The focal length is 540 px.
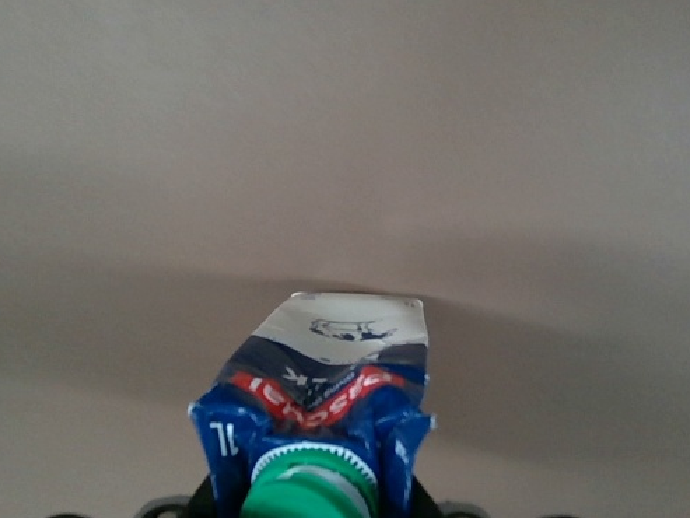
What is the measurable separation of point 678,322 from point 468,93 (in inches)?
7.52

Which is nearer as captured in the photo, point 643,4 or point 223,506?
point 223,506

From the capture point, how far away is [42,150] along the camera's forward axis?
330mm

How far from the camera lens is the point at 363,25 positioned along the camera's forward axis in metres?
0.30

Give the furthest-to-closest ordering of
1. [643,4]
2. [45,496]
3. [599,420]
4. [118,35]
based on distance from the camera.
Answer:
[45,496] > [599,420] > [118,35] > [643,4]

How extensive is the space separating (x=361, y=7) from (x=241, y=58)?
0.07 meters

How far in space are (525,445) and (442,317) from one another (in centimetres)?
10.7

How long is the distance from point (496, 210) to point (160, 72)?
0.21 metres

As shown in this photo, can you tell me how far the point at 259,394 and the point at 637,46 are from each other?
281 millimetres

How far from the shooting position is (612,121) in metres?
0.30

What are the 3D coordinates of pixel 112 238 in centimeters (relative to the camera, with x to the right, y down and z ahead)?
(-14.5, -1.2, 34.0)

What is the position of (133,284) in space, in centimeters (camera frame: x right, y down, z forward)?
(-13.4, 1.7, 34.6)

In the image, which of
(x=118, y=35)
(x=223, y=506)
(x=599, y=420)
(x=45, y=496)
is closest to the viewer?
(x=223, y=506)

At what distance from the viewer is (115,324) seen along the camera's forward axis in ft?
1.16

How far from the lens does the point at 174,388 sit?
360 mm

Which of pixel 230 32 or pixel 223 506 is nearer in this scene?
pixel 223 506

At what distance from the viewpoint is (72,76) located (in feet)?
1.05

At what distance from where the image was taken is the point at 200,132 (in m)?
0.32

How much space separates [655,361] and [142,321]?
32.8cm

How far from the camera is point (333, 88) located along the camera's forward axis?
0.31 meters

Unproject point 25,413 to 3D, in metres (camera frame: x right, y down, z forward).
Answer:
(-0.221, 0.107, 0.372)

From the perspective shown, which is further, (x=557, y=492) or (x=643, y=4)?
(x=557, y=492)

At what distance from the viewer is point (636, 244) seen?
1.044 feet
